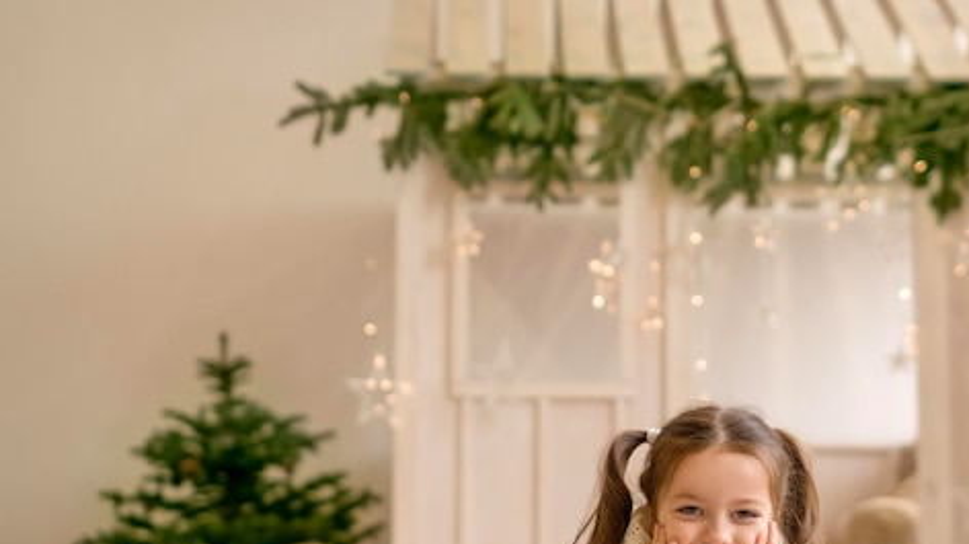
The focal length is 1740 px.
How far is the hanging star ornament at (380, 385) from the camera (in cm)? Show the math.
Opposite edges: (378, 352), (378, 422)
Actual size ~ 20.0 cm
Size in the image = 422 - 352 = 70 px
Depth = focal length * actual size / size in the image = 1740 * 20.0 / 70 = 497.1 cm
